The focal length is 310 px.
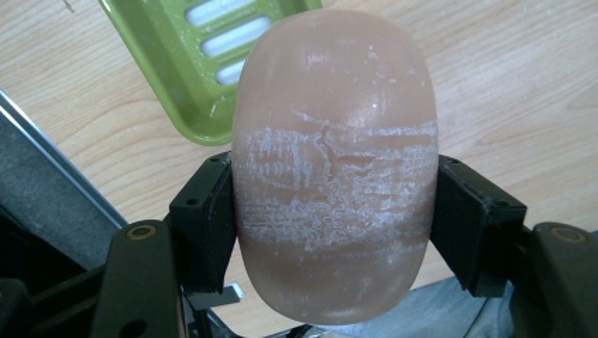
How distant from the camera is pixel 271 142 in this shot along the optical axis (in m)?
0.075

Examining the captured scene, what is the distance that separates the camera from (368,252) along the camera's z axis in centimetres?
8.1

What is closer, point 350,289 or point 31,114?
point 350,289

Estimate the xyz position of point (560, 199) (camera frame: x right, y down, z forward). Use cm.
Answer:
(20.6, 2.4, 23.8)

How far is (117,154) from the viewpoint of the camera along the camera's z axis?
0.211 metres

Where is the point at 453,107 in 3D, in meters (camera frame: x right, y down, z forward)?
(0.102, -0.040, 0.199)

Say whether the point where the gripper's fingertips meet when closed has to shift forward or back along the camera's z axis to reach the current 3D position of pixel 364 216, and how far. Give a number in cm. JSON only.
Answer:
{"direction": "back", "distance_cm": 3.4}

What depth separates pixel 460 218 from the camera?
77 millimetres

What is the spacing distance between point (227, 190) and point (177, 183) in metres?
0.155

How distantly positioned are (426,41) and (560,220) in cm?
19.4

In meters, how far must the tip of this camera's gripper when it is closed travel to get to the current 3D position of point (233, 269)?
0.188

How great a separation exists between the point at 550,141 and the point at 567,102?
28mm

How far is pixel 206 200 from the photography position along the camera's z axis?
7.1cm

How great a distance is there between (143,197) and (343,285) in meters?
0.194

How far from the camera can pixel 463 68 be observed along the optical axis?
0.187 meters

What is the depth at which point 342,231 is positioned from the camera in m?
0.079

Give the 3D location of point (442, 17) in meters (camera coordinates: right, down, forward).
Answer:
(0.083, -0.087, 0.174)

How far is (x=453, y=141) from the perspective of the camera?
0.693 feet

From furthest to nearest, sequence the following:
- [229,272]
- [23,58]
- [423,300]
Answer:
[423,300], [229,272], [23,58]

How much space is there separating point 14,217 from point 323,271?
1.402 m

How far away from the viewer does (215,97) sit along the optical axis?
0.183 meters

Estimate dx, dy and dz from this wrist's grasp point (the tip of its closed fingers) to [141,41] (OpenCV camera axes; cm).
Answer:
(-8.5, -6.7, 3.1)

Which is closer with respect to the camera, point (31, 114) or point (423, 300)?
point (31, 114)

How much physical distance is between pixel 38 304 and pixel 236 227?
4.5cm

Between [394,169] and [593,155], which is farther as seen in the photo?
[593,155]

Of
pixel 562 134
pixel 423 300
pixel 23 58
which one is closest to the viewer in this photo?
pixel 23 58

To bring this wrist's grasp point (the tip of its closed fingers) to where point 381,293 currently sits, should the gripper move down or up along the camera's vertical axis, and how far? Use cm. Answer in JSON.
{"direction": "down", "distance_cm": 2.8}
